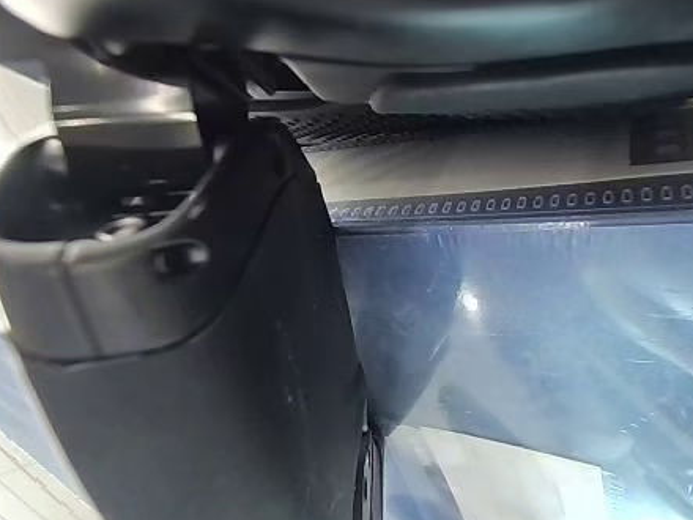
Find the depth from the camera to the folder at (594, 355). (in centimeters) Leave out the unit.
8.7
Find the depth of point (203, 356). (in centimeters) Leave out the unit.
6.7
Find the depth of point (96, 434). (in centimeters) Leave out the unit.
7.0
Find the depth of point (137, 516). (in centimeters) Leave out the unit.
7.8
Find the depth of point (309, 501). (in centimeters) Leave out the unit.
8.6
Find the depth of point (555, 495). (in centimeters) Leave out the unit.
12.2
